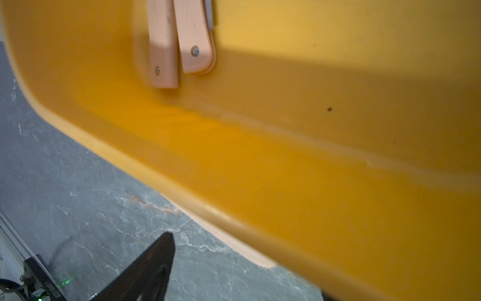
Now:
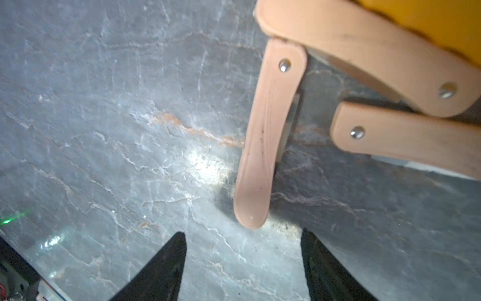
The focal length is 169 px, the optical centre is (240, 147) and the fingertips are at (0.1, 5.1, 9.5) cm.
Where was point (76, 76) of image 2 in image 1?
[85, 178]
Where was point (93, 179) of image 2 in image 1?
[103, 246]
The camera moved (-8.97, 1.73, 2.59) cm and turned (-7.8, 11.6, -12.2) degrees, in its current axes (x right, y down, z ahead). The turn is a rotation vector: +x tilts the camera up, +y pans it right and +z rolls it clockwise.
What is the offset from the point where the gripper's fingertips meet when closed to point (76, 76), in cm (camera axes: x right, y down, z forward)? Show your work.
In image 1: (85, 178)
Lens distortion: small
With the camera's turn undone = (85, 178) rotated by (7.8, -11.6, 12.2) degrees = (6, 114)
Disparity in x = 6 - 76 = -70 px
Pixels from centre = 6 - 240 = -234 px
Depth = (focal length * move right - pixels from centre * move ahead) / disparity = (169 * (-8.97) - (-234) * 2.59) / (-70) = (-1515.93 - (-606.06)) / (-70) = -909.87 / (-70) = 13.0 cm
Right of the camera: about -12.7 cm
Down from the camera: about -5.1 cm
Offset = (right, down, depth) - fingertips = (-12.7, -5.1, 13.0) - (0.1, 5.1, 9.5) = (-12.8, -10.2, 3.5) cm
Is that point where the fingertips would close? no
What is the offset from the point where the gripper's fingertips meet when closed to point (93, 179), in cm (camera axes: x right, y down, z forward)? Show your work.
In image 1: (103, 246)
Lens distortion: small
With the camera's turn undone = (103, 246) rotated by (7.8, -11.6, 12.2) degrees = (26, 197)
Disparity in x = 26 - 93 = -67 px
Pixels from centre = 26 - 240 = -214 px
Depth = (focal length * move right - pixels from centre * move ahead) / disparity = (169 * (-8.97) - (-214) * 2.59) / (-67) = (-1515.93 - (-554.26)) / (-67) = -961.67 / (-67) = 14.4 cm
Right of the camera = (x - centre x) * depth / focal length = (93 - 240) * 14.4 / 169 = -12.5 cm
Down from the camera = (y - centre y) * depth / focal length = (179 - 147) * 14.4 / 169 = 2.7 cm
Offset = (right, down, depth) - fingertips = (-12.5, 2.7, 14.4) - (0.1, 5.1, 9.5) = (-12.6, -2.4, 4.9) cm
Is that point where the fingertips would close? no
